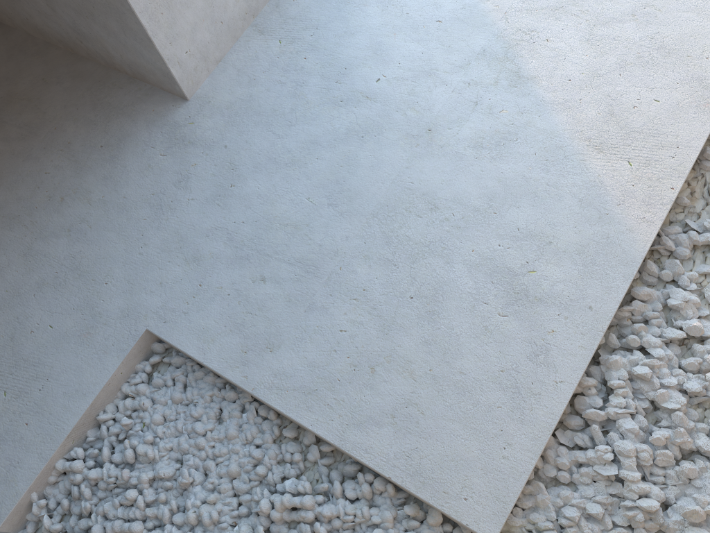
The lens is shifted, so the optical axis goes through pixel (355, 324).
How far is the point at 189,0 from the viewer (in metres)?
2.05

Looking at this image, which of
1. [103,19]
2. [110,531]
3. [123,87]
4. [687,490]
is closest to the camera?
[687,490]

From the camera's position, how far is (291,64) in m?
2.22

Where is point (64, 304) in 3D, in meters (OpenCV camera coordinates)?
(-0.95, -0.07, 2.00)

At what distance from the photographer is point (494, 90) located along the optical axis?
6.58 ft

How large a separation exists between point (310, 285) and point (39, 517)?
1058mm

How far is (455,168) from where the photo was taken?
6.30 feet

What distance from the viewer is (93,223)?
211 cm

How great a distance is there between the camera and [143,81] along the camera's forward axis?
7.63 ft

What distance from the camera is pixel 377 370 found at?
172cm

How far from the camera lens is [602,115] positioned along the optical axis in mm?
1894

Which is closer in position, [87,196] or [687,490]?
[687,490]

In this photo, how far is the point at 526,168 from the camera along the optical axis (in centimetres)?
187

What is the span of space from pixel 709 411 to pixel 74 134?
90.5 inches

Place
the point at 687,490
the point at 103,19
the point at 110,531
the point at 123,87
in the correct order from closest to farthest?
the point at 687,490 < the point at 110,531 < the point at 103,19 < the point at 123,87

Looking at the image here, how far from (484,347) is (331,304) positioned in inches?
18.3

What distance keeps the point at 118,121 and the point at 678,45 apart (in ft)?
6.36

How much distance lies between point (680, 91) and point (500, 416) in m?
1.17

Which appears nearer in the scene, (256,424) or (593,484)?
(593,484)

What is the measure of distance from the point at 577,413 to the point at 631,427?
0.49 feet

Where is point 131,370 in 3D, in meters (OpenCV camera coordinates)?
(-0.71, 0.14, 1.94)

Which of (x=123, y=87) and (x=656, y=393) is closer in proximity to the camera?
(x=656, y=393)

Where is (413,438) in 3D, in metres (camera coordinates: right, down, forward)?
(0.16, 0.30, 1.62)
